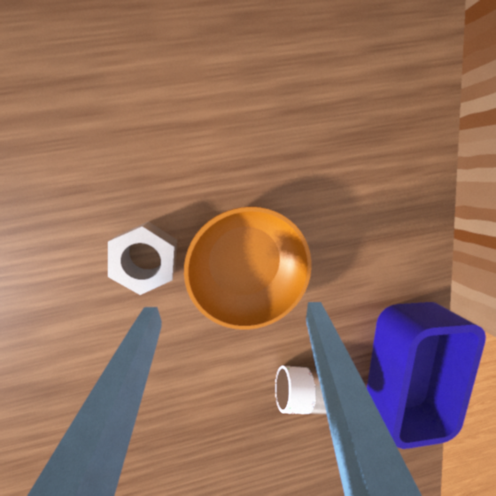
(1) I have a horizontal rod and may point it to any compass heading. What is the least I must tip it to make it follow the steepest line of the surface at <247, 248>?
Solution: approx. 0 degrees
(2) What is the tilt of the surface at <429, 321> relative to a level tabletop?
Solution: approx. 90 degrees
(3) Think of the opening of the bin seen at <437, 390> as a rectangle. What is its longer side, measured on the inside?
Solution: approx. 9.9 centimeters
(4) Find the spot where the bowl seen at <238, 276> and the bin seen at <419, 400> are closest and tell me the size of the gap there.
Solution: approx. 8.8 centimeters
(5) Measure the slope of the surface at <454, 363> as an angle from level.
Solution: approx. 90 degrees
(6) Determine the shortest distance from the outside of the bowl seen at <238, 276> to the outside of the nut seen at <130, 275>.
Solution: approx. 0.7 centimeters
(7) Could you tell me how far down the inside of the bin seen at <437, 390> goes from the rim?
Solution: approx. 3.2 centimeters
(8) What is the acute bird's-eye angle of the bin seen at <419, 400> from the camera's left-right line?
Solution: approx. 89 degrees
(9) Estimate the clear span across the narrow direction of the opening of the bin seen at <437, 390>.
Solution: approx. 5.3 centimeters
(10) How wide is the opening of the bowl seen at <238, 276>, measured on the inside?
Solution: approx. 7.8 centimeters
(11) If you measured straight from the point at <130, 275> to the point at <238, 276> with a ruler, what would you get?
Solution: approx. 7.3 centimeters
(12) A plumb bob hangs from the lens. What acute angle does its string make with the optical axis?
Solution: approx. 17 degrees
